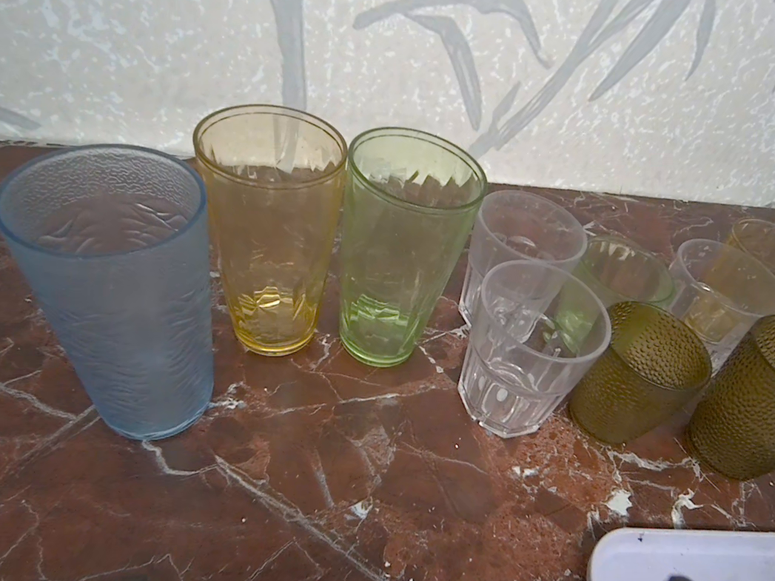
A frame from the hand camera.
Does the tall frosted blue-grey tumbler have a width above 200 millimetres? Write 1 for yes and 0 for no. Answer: 0
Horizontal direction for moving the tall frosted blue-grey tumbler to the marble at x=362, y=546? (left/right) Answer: Right
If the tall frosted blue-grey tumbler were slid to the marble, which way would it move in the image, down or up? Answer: Down
